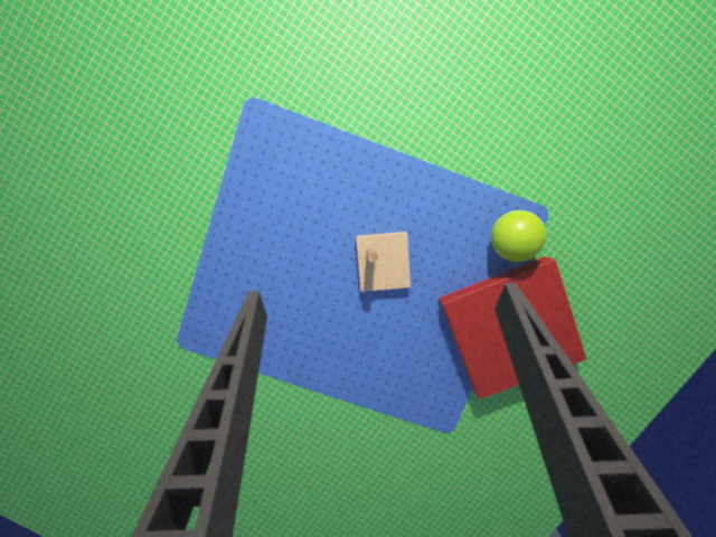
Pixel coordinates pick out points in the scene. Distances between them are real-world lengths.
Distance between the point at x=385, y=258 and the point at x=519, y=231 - 14 cm
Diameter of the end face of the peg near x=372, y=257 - 1 cm
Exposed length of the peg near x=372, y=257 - 4 cm
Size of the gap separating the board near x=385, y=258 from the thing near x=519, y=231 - 9 cm
